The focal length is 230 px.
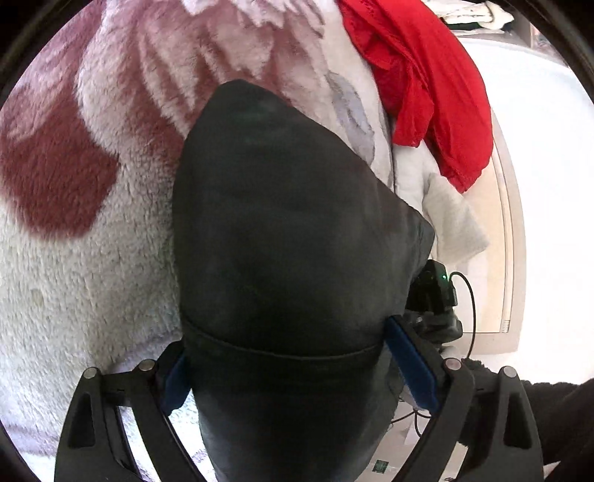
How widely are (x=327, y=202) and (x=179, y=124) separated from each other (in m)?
0.110

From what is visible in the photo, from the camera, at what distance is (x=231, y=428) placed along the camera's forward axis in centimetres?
7.0

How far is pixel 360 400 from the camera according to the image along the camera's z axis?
8.5 centimetres

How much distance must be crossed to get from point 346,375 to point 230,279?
0.062 m

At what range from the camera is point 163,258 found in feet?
0.372

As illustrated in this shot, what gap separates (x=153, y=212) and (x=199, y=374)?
0.292ft

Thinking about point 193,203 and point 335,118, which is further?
point 335,118

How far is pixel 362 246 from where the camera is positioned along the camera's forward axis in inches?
3.78

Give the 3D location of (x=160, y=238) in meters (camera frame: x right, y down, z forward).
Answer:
(-0.080, -0.009, 0.111)

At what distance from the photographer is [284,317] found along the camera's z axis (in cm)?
7.9

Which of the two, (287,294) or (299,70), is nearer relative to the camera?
(287,294)

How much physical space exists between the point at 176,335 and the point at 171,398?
0.066m

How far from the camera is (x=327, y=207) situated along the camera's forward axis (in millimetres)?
88

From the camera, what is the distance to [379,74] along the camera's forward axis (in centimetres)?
37.4

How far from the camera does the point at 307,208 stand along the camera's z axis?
86 millimetres

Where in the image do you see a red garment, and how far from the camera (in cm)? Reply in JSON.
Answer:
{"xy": [426, 81], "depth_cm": 37.4}

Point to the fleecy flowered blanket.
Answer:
(74, 259)

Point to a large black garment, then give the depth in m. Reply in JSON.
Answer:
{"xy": [281, 241], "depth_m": 0.081}

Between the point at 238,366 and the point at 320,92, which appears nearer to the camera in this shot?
the point at 238,366

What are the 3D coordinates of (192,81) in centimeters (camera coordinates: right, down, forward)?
(-7.5, -12.2, 10.8)
